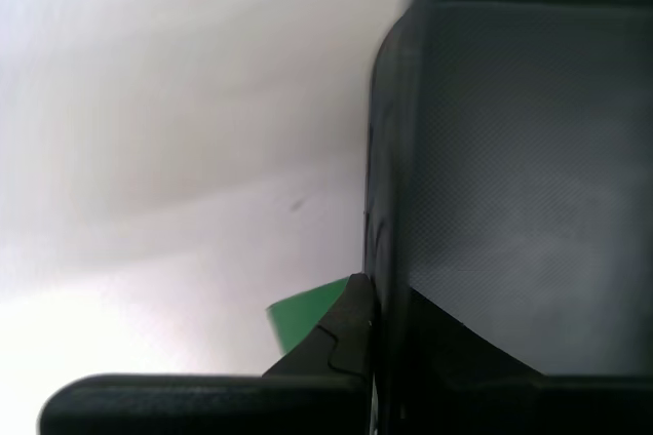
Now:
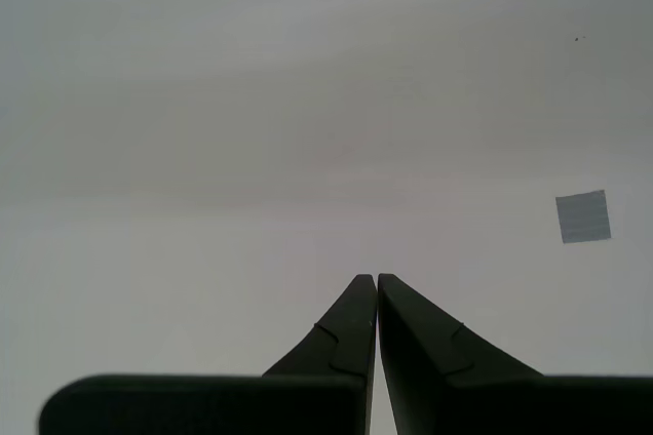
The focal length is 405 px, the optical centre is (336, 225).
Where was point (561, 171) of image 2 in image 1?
out of view
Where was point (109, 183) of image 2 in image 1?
out of view
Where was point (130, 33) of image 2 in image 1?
out of view
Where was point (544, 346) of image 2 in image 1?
out of view
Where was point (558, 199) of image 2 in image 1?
out of view
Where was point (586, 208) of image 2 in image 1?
out of view
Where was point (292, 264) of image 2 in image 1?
out of view
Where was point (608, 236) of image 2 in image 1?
out of view
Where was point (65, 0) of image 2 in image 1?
out of view
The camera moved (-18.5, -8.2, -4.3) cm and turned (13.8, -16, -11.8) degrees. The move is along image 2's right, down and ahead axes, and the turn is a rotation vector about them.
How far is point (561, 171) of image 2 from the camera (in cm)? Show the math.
In image 1: out of view, so can't triangulate
Depth ≈ 19.4 cm
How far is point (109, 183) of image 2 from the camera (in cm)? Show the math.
In image 1: out of view, so can't triangulate
Depth ≈ 21.4 cm
